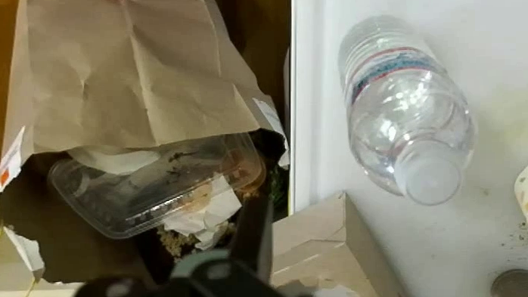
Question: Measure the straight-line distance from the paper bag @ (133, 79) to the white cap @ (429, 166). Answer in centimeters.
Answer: 44.1 cm

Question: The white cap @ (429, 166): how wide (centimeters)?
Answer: 2.8 cm

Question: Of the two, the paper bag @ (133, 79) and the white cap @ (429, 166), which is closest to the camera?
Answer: the white cap

